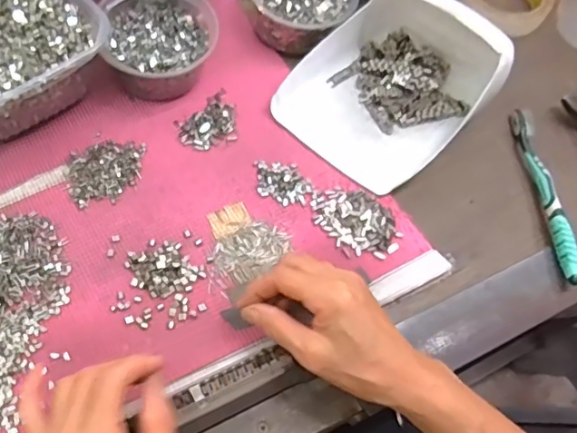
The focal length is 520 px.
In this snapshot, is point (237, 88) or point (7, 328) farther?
point (237, 88)

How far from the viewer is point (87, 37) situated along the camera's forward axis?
0.452 meters

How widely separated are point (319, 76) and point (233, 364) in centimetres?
30.3

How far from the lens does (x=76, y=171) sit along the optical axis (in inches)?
17.67

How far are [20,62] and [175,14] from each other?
166 mm

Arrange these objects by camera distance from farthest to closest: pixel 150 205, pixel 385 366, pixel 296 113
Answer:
pixel 296 113, pixel 150 205, pixel 385 366

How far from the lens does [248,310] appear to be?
0.374 meters

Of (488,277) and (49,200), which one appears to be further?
(488,277)

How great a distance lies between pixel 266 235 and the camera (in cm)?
44.9

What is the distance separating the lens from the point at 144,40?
0.500 m

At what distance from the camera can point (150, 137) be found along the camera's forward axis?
0.484 m

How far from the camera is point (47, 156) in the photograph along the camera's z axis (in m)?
0.456

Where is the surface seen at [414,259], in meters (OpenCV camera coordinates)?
(0.101, 0.037, 0.464)

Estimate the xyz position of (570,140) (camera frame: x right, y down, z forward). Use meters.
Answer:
(0.264, -0.072, 0.569)

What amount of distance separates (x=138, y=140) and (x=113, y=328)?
7.27 inches

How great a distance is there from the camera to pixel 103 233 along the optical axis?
1.398ft

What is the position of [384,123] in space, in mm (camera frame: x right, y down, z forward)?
(87, -89, 534)

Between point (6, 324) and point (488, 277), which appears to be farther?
point (488, 277)

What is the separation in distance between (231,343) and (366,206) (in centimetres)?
16.9

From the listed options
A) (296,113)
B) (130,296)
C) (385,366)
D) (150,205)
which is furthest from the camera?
(296,113)

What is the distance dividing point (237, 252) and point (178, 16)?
25.0cm

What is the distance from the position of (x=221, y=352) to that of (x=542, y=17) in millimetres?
525

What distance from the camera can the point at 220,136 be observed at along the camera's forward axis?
19.50 inches
